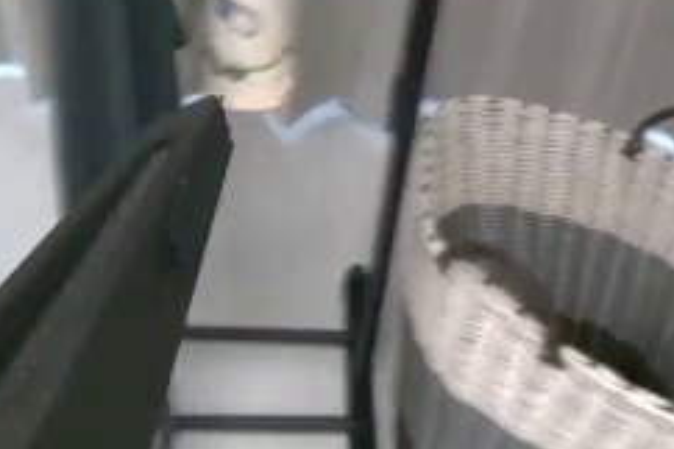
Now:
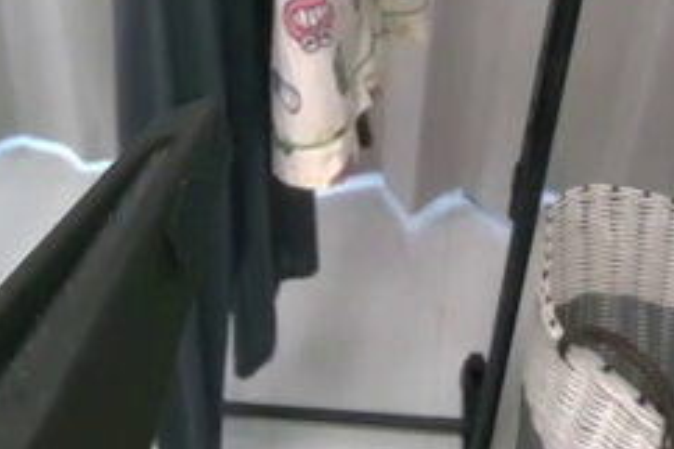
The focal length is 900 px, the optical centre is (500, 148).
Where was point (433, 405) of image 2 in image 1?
[315, 318]
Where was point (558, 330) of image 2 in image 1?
[439, 244]
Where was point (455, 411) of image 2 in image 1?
[337, 323]
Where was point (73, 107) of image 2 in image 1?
out of view
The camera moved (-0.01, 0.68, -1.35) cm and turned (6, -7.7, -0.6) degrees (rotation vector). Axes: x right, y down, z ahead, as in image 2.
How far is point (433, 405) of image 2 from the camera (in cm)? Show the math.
In image 1: (315, 318)
Lens distortion: small
Without the rotation = (315, 318) rotated by (-6, 7.7, 0.6) degrees = (433, 413)
Shift in y = 413 - 405 = 8 px, too small to triangulate
Depth by eye ≈ 128.8 cm
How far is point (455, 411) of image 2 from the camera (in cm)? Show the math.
In image 1: (337, 323)
Lens distortion: small
Without the rotation = (337, 323) rotated by (-6, 7.7, 0.6) degrees = (455, 419)
Shift in y = 419 - 411 = 8 px, too small to triangulate
Depth by eye ≈ 128.2 cm
